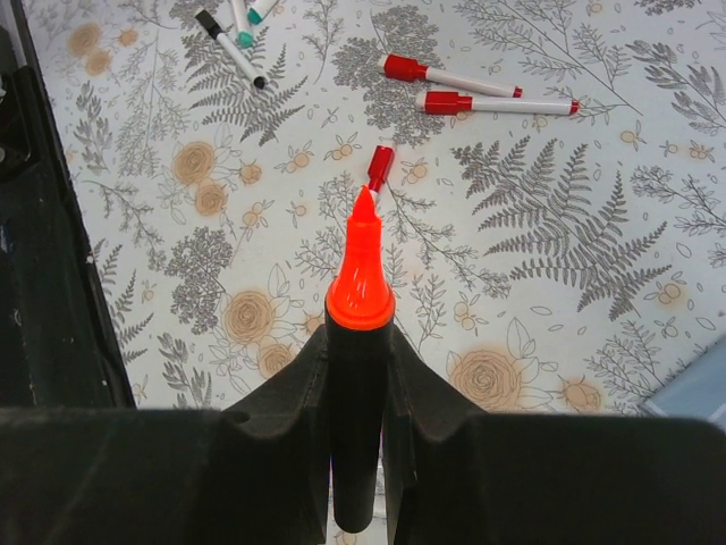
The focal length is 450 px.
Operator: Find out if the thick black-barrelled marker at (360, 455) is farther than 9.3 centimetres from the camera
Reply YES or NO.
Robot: YES.
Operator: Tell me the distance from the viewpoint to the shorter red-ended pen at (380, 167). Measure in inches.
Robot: 12.5 inches.
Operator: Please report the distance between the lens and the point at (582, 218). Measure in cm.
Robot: 28.8 centimetres.
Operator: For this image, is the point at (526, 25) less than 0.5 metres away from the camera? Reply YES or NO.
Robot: YES.
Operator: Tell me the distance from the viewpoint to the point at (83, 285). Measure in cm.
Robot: 37.2 centimetres.
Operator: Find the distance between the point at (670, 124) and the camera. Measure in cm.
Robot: 28.9 centimetres.
